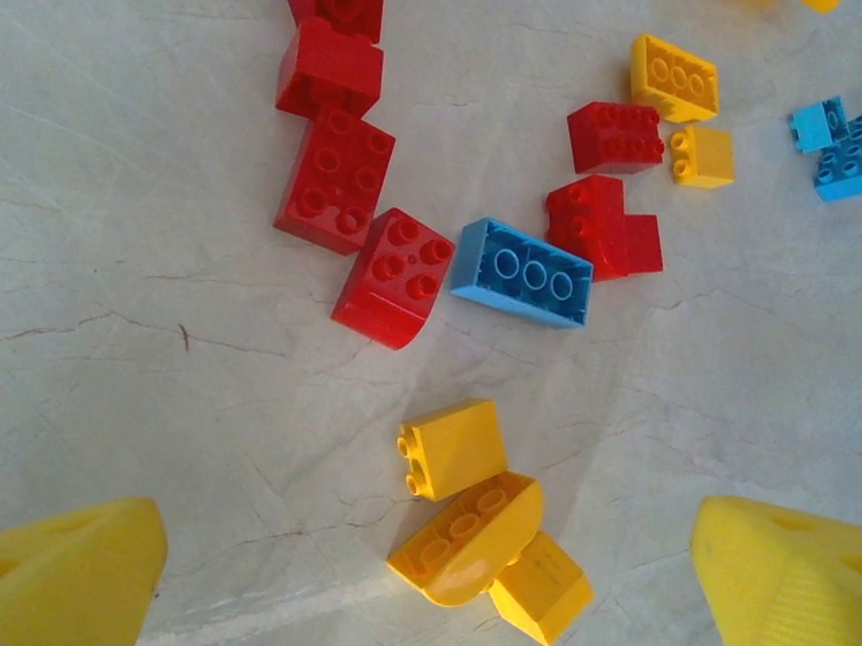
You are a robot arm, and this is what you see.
Suppose the blue brick at [818, 127] and the red lego at [393, 283] were shifted, keeping their distances from the camera, so it looked straight through both. Which would be at the back, the blue brick at [818, 127] or the red lego at [393, 283]?
the blue brick
If a waterline drawn on the image rose steadily from its bottom edge, which of the red lego at [393, 283] or the blue brick at [818, 127] would it reach first?
the red lego
If a tracker's offset is estimated x minus true x (rightward positive), and it put the estimate on the blue brick at [818, 127] when the truth was the red lego at [393, 283], is the offset positive or negative?
positive
Measured horizontally, which side edge of the photo is a longer distance from the blue brick at [818, 127]: right or left?
left
